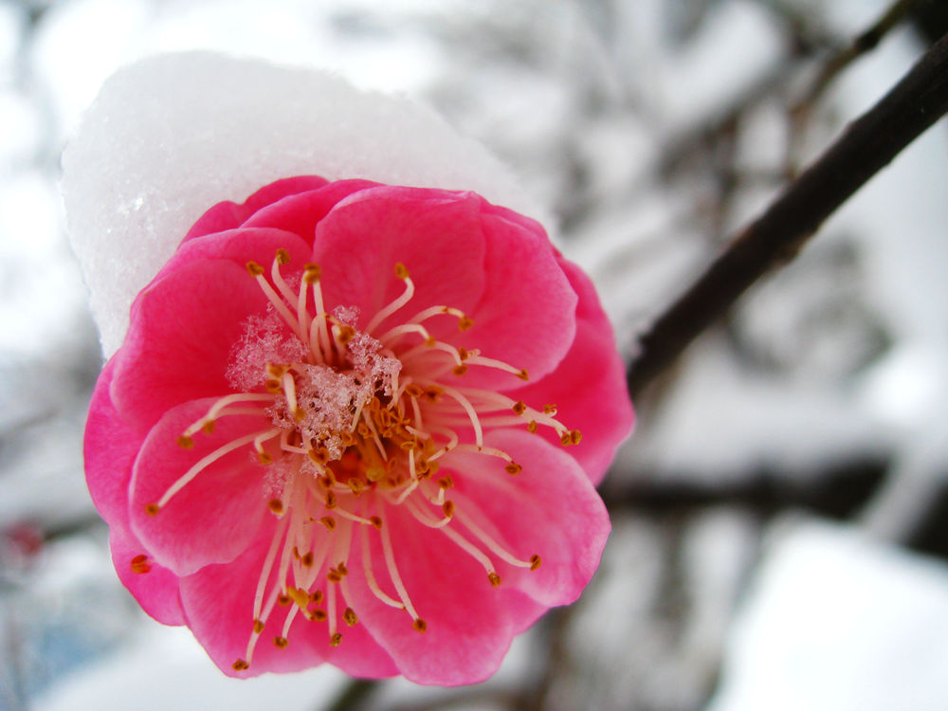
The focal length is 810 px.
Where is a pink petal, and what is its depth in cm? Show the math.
Location: (587, 386)
Endpoints: (577, 266), (592, 483)
Size in pixels = sqrt((592 - 577)**2 + (483 - 266)**2) = 218 px
Real size ~ 1.1 cm
Distance = focal length * real size / size in pixels = 810 * 1.1 / 218 = 4.1 cm
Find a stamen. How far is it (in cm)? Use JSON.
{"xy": [395, 573], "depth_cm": 4.0}
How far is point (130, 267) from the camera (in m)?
0.037
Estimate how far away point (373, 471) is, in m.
0.044
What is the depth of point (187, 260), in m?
0.034
